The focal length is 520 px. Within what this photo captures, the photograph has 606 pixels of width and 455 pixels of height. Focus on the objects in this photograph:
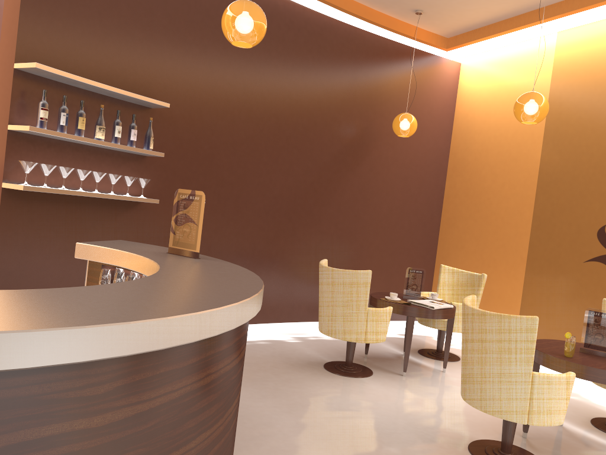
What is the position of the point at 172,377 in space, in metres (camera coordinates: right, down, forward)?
(-0.43, 0.49, 1.73)

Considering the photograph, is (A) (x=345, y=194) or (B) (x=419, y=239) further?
(B) (x=419, y=239)

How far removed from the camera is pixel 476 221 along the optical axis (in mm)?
6929

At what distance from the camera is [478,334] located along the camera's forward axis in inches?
131

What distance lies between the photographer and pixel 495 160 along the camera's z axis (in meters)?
6.73

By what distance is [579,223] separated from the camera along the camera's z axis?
18.5ft

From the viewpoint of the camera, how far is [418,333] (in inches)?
279

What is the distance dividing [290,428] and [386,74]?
15.8 ft

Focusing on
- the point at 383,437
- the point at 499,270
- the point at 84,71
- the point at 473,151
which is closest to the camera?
the point at 383,437

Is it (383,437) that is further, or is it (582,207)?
(582,207)

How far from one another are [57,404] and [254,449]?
2.00 meters

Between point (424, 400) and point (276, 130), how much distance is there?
327 centimetres

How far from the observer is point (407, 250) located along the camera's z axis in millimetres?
7268

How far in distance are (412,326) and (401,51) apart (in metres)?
3.78

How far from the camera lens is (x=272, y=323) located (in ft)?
20.8

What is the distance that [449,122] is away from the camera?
7428 millimetres

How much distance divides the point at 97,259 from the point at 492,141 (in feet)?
17.4

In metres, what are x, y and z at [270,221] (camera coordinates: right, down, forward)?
(-0.38, -0.07, 6.05)

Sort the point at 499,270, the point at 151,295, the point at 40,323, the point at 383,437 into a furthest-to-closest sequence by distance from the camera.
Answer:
the point at 499,270
the point at 383,437
the point at 151,295
the point at 40,323

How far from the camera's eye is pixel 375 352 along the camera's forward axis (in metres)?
5.84

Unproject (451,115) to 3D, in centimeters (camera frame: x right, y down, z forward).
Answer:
(210, -159, 743)

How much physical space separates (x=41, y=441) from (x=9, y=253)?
2982mm
